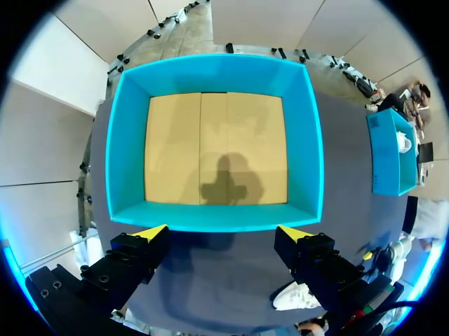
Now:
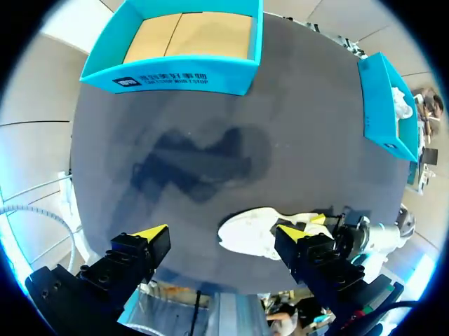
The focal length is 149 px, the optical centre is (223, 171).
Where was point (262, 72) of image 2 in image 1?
hidden
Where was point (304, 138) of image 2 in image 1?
[331, 222]
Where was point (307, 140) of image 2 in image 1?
[333, 222]
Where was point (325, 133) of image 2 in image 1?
[345, 210]
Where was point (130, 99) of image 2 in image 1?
hidden
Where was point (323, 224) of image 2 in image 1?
hidden
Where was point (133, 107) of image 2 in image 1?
hidden
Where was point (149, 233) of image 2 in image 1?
on the gripper
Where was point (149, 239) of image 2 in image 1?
on the gripper
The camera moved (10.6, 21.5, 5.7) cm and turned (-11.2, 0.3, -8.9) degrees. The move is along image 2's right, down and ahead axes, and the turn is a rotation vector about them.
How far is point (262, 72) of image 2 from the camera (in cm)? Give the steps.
In image 1: hidden, so can't triangulate
Depth: about 28.6 cm
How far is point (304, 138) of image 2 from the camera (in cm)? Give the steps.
In image 1: (331, 222)
Lens distortion: too large to triangulate
Depth: about 31.6 cm
